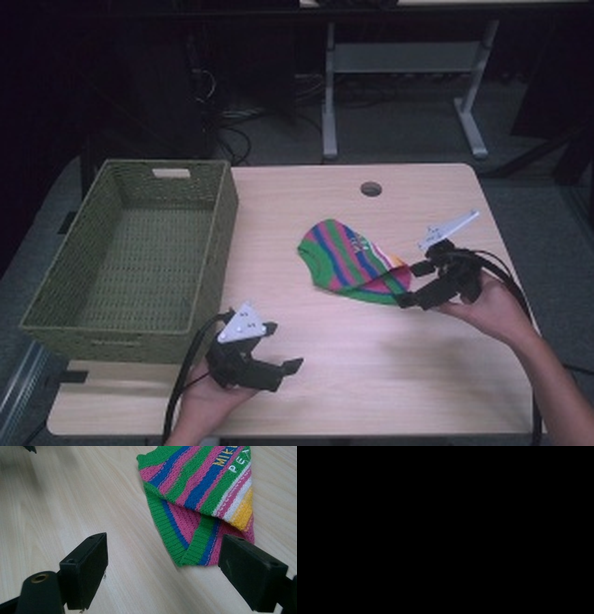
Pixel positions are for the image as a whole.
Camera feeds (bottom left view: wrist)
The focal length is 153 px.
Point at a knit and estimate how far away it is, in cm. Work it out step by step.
Position in the image: (206, 484)
Edge pixels: (149, 506), (251, 503)
Size in the image = sqrt((251 - 149)^2 + (506 - 503)^2) = 102 px
Actual size ≈ 11.2 cm
Depth = focal length * actual size / size in the image = 153 * 11.2 / 102 = 16.8 cm
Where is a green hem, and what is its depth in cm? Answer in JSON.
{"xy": [196, 547], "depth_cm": 16.3}
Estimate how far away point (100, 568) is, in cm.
8.0
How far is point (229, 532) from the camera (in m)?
0.162
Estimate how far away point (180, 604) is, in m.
0.153
